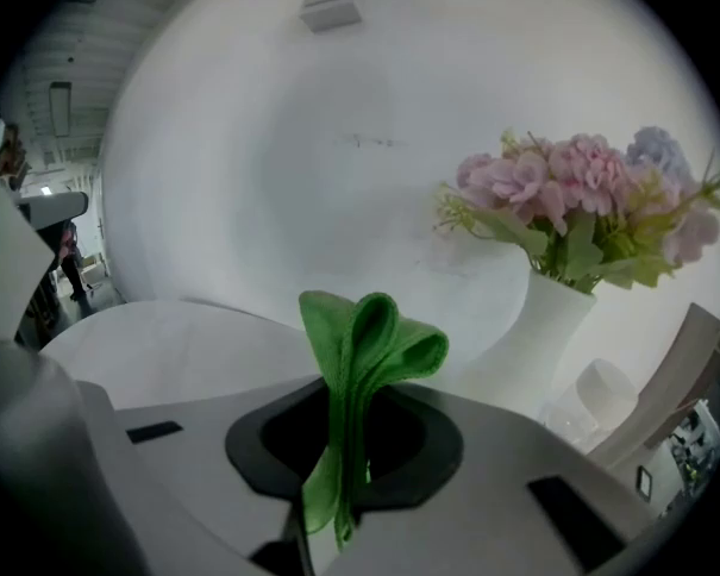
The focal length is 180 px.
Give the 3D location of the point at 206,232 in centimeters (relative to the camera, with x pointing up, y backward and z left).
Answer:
(12.4, -31.4, 34.1)

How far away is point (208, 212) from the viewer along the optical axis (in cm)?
29.3

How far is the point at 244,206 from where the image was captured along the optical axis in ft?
0.87

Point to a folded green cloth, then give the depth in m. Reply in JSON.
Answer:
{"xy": [356, 380], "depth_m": 0.081}

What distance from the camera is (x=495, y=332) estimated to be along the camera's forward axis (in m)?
0.23

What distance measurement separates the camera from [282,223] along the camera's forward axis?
25.7 cm

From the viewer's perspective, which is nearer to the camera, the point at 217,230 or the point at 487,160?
the point at 487,160

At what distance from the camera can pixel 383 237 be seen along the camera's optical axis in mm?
226

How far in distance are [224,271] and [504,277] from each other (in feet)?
1.65

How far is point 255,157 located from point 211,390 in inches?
14.07

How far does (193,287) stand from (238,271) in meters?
0.25

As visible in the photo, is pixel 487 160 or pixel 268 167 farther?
pixel 268 167

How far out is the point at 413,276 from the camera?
0.23m

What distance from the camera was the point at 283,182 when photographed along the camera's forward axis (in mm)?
233

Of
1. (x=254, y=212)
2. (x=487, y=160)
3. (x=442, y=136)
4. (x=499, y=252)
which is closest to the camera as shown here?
(x=487, y=160)

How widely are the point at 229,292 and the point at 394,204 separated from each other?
0.39 metres

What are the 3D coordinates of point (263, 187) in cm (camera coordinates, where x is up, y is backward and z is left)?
(16.2, -24.3, 15.3)

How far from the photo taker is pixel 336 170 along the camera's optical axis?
0.689ft

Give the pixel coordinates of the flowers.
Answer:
(581, 189)
